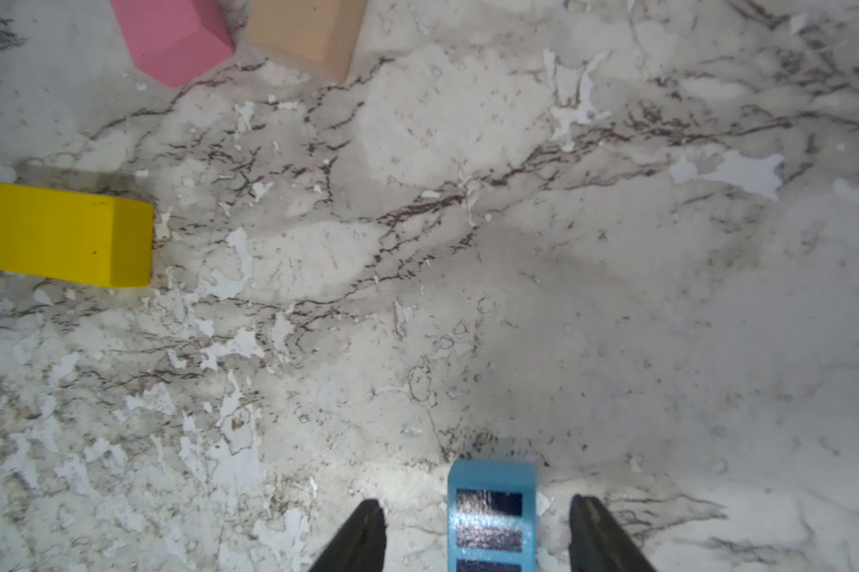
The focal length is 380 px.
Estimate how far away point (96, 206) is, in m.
0.130
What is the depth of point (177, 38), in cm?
12.4
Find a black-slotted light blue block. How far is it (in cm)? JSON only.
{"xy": [490, 556], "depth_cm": 11.5}
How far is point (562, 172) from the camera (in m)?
0.126
